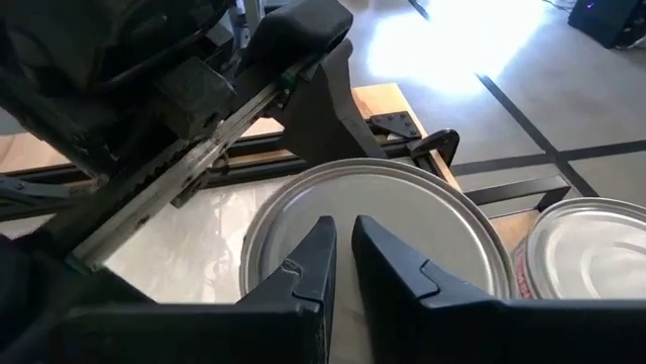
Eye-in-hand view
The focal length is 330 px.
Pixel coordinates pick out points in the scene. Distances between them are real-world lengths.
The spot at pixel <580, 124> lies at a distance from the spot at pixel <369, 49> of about 124 centimeters.
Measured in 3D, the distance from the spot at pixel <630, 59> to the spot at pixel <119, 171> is 283 centimeters.
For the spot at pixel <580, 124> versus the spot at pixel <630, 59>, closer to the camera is the spot at pixel <580, 124>.
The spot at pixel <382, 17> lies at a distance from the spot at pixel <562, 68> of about 120 centimeters.
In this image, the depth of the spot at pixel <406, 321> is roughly 7 centimeters.
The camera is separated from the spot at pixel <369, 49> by 210 centimeters.
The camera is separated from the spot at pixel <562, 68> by 196 centimeters.
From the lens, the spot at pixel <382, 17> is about 237 centimeters away.
